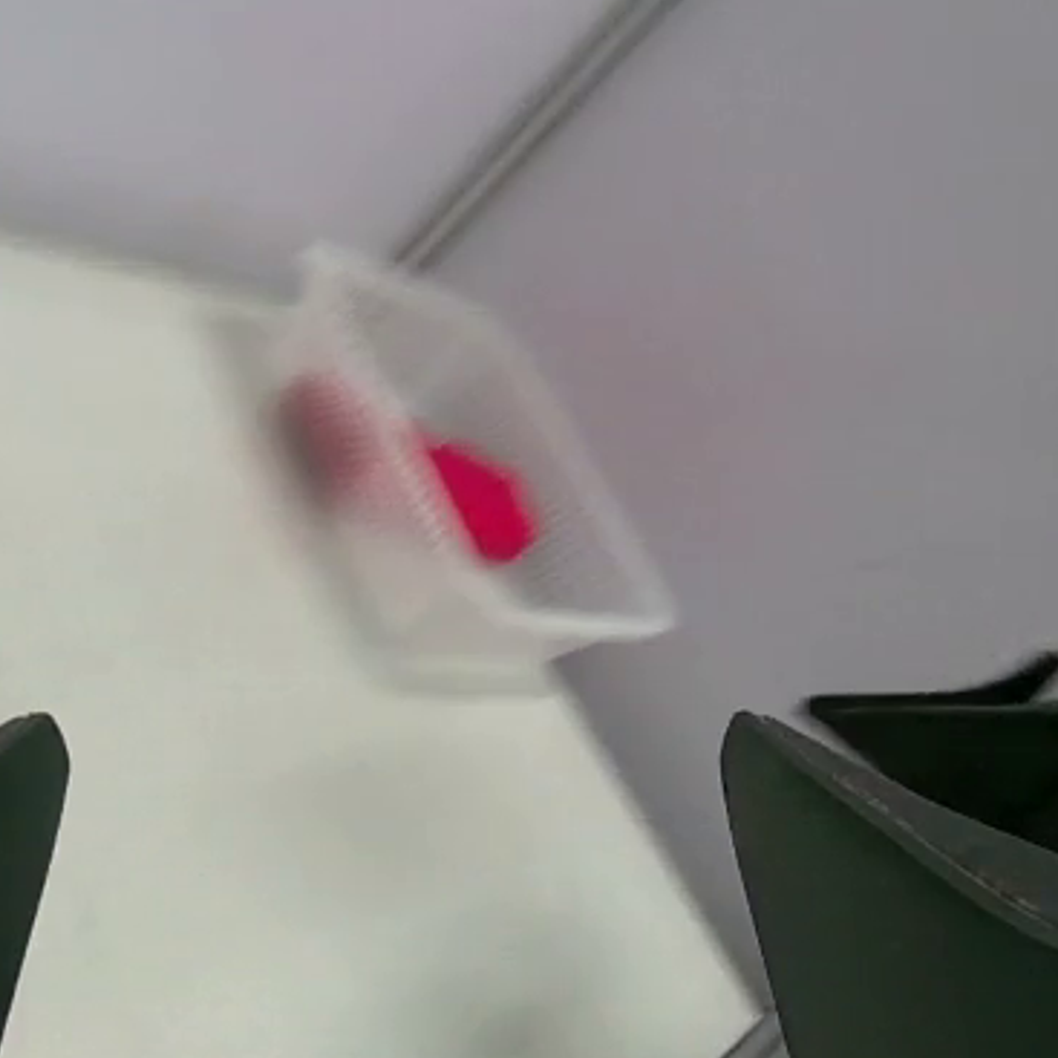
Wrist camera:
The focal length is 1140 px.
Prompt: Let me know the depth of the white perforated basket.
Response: about 100.3 centimetres

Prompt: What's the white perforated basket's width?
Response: about 35.8 centimetres

